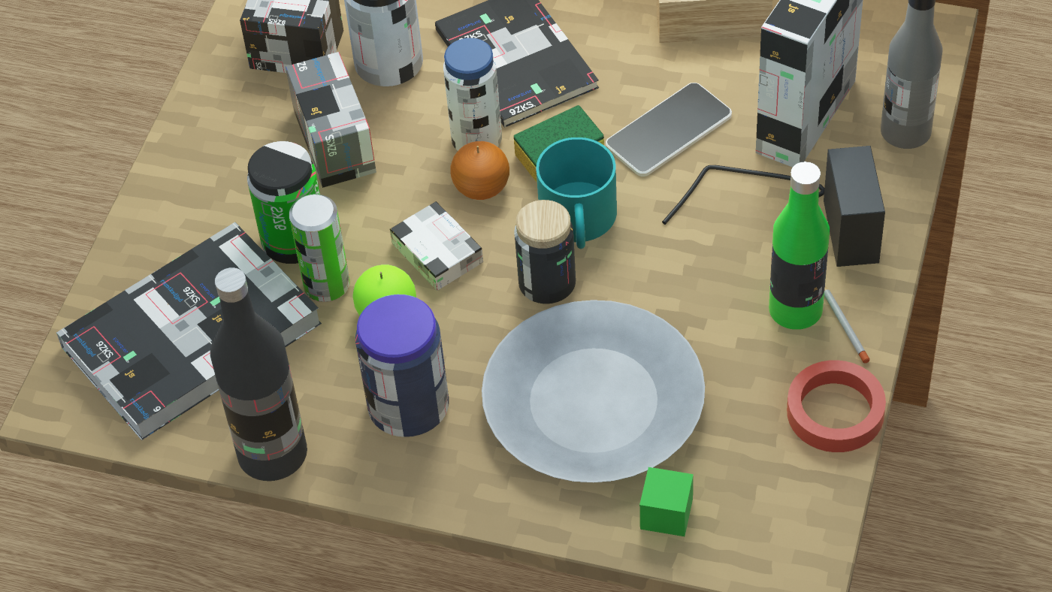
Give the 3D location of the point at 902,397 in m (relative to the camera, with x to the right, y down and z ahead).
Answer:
(0.582, 0.158, 3.554)

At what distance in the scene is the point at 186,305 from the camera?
8.432ft

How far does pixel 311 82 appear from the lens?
2.702 meters

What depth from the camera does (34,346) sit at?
12.184ft

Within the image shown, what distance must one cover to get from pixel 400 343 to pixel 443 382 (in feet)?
0.324

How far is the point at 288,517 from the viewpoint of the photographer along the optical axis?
349.0 centimetres

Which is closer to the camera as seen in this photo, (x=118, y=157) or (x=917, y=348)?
(x=917, y=348)

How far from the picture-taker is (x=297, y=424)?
241.9 cm

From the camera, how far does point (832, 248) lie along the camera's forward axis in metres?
2.613

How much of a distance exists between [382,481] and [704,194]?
0.528 metres

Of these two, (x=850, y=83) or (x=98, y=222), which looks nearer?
(x=850, y=83)

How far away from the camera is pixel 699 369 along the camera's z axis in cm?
248.8

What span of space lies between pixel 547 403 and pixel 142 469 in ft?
1.454

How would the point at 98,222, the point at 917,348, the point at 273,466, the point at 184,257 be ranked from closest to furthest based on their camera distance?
the point at 273,466
the point at 184,257
the point at 917,348
the point at 98,222

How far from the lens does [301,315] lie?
2.554m

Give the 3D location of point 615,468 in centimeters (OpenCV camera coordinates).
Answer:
(9.5, 18.2, 242.5)

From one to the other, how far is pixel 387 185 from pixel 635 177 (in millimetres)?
292

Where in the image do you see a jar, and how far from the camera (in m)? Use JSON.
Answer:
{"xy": [402, 365], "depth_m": 2.378}
